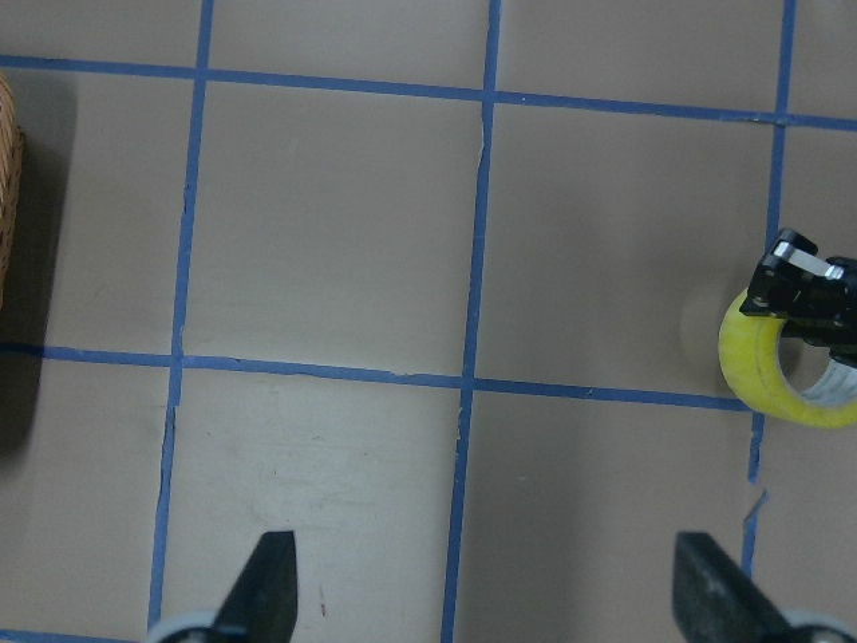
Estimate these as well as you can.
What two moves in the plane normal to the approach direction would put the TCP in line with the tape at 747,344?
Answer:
Shift 211 millimetres to the right and 10 millimetres up.
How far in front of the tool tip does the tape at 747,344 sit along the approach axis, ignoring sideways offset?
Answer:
Estimated 288 millimetres.
